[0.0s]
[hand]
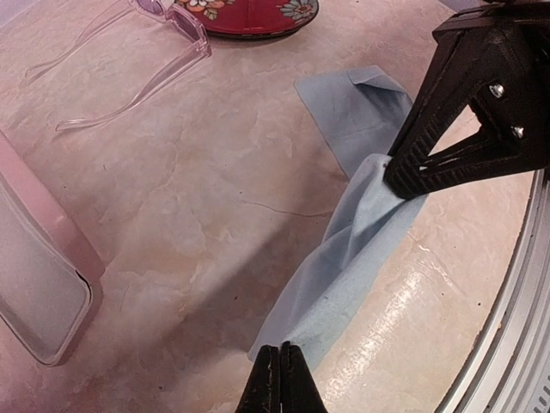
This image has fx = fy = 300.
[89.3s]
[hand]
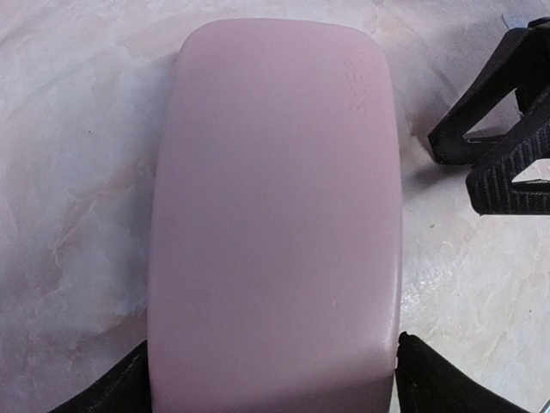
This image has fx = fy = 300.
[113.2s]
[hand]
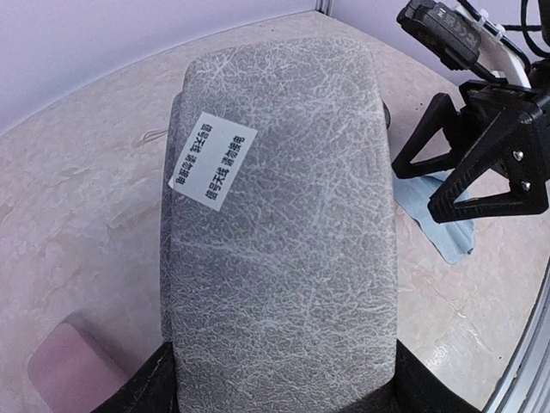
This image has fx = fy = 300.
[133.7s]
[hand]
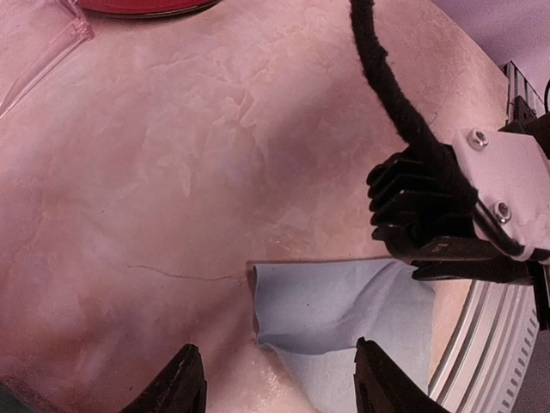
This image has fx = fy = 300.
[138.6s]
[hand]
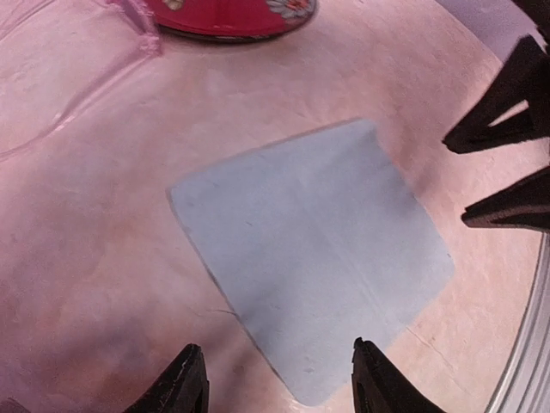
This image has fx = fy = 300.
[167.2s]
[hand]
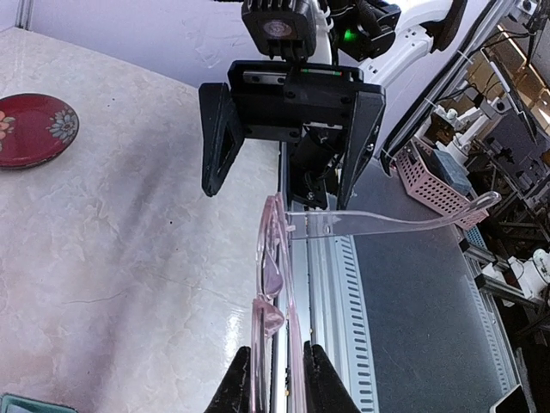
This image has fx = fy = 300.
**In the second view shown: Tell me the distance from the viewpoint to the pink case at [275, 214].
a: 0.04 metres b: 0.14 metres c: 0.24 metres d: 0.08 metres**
d: 0.08 metres

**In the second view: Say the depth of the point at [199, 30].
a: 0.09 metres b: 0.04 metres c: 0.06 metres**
a: 0.09 metres

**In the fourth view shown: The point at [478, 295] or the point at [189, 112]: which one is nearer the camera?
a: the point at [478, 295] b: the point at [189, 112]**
b: the point at [189, 112]

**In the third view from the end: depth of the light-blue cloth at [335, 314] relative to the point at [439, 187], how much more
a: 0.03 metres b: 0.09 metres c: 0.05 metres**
b: 0.09 metres

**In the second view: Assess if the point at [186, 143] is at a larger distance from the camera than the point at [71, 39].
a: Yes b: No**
b: No

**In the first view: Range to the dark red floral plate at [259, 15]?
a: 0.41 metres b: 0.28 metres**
b: 0.28 metres

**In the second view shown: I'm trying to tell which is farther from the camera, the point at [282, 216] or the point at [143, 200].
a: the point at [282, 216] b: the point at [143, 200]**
b: the point at [143, 200]

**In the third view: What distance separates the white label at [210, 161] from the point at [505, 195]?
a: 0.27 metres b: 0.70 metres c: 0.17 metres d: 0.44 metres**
c: 0.17 metres

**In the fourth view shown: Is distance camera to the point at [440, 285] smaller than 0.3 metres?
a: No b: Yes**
b: Yes

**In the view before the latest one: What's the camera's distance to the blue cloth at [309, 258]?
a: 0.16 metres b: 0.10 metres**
a: 0.16 metres

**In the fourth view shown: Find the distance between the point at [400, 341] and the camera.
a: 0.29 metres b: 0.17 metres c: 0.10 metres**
b: 0.17 metres

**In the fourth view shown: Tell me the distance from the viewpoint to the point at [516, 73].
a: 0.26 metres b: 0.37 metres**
b: 0.37 metres

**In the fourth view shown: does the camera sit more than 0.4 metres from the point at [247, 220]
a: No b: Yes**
a: No

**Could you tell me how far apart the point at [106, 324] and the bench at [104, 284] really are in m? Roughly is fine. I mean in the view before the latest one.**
0.02 metres.

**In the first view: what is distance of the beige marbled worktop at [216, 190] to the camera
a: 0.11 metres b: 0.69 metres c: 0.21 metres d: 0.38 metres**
c: 0.21 metres

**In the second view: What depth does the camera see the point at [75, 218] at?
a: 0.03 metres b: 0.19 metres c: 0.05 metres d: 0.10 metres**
d: 0.10 metres

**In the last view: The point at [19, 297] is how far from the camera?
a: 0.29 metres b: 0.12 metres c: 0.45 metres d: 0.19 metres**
d: 0.19 metres

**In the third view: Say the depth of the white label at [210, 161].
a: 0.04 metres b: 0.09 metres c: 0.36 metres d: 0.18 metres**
b: 0.09 metres

